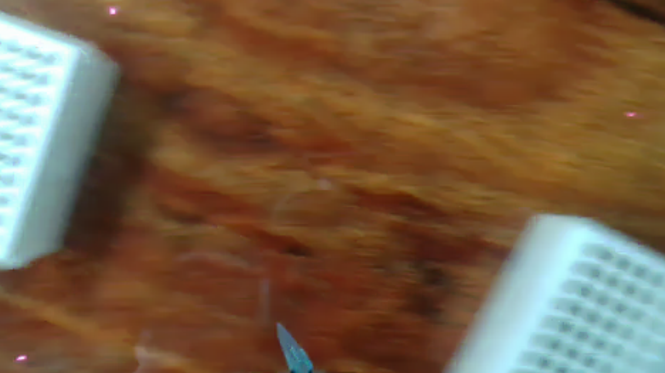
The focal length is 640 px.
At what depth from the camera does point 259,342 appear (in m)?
0.37

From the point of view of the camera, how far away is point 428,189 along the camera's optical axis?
0.37 metres

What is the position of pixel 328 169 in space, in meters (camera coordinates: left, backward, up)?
(0.002, -0.362, 0.010)

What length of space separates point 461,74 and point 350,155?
0.251 feet

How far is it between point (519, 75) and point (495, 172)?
2.18 inches

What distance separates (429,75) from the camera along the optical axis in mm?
362

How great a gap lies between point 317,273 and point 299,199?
0.143ft

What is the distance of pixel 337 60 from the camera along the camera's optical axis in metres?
0.36

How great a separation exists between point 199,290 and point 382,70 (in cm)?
16.1

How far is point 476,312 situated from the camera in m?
0.37

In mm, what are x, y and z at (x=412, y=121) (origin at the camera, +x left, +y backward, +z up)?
(-45, -363, 37)

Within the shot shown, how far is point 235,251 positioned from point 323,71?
113 millimetres

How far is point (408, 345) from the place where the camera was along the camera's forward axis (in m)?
0.37

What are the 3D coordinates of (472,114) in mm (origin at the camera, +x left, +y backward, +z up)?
(-79, -366, 41)

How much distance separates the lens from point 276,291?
36.4 cm

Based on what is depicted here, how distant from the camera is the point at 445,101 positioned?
1.194 feet

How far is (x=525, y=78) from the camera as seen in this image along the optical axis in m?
0.37
